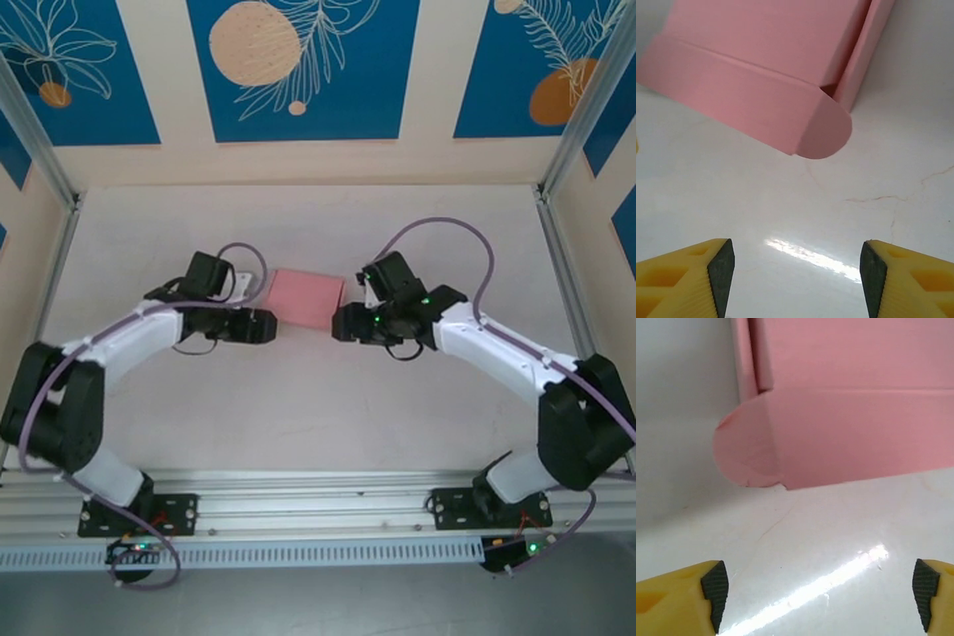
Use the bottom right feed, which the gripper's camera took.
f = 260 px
**Question:** Compute the depth of the paper box located at [882, 417] in camera coordinates. Answer in centimetres. No need to be exact.
**Answer:** around 11 cm

**Question:** The gripper must shift which way to line up with the paper box located at [882, 417], left or right?
**Answer:** right

**Question:** vertical offset, wrist-cam image, gripper line to the paper box located at [882, 417]
Answer in centimetres. No need to be exact.
**Answer:** up 5 cm

